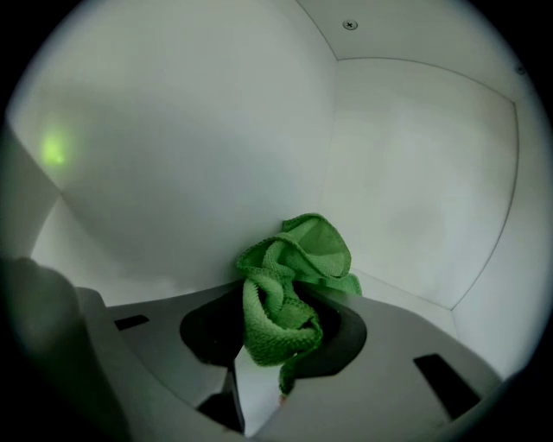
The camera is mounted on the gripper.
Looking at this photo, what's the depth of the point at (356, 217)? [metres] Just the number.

0.151

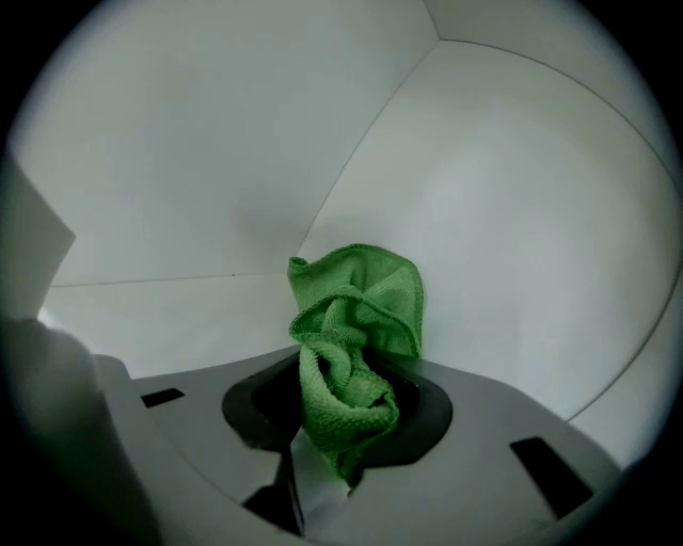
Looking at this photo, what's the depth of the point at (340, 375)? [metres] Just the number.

0.084

